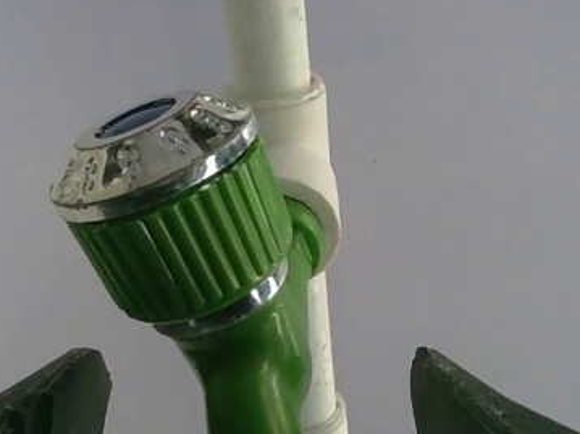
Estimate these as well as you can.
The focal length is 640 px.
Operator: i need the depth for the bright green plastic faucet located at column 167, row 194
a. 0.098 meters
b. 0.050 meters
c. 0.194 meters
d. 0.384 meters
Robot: a
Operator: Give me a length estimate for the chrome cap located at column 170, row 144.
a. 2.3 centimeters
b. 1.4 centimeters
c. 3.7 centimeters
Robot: c
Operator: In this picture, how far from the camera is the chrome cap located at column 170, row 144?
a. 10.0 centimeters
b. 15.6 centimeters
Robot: a
